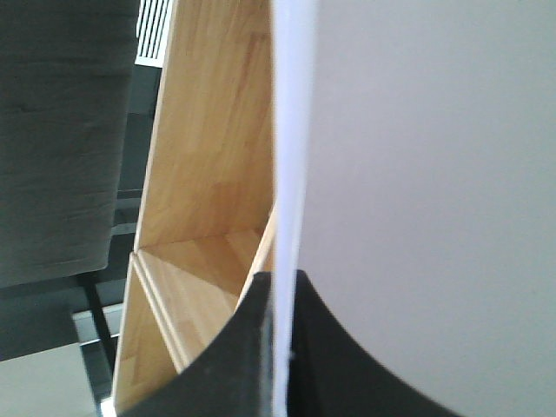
Measured in 3D, the distance from the spot at <439, 168> to the spot at <496, 74> is 5 centimeters.
Between the white paper at <417, 174> and the spot at <213, 165>, the more distant from the lens is the spot at <213, 165>.
The spot at <189, 153> lies at roughly 61 centimeters from the camera.
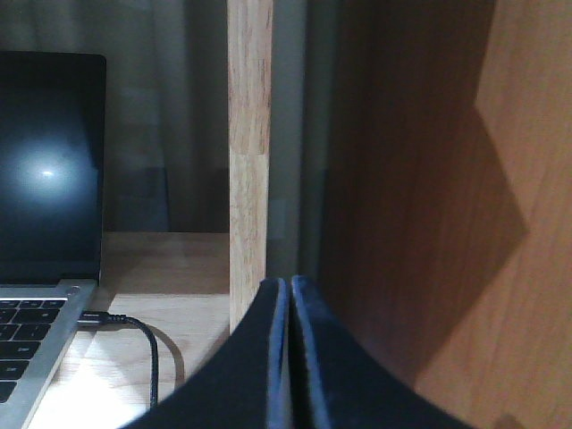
Measured in 3D, the distance from the spot at <292, 137> to the spot at <534, 311> is 44 centimeters.
Between the spot at <552, 182> and the spot at <132, 390>, the more distant from the lens is the spot at <132, 390>.
The spot at <292, 137> lies at roughly 66 centimeters from the camera.
